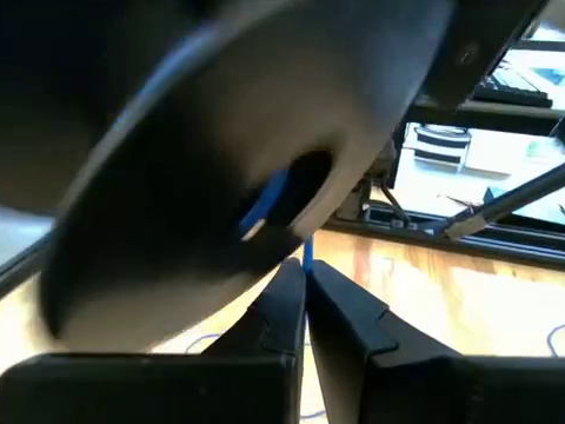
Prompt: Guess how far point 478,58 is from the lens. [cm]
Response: 9.2 cm.

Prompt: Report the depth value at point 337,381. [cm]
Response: 7.3 cm.

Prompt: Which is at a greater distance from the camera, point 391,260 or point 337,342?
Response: Point 391,260.

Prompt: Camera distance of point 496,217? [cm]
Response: 52.6 cm.

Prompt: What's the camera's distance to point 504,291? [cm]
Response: 48.0 cm.

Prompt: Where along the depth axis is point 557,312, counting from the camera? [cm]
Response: 45.4 cm.

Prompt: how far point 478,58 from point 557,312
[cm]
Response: 47.8 cm.

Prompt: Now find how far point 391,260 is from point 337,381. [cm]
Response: 46.5 cm.

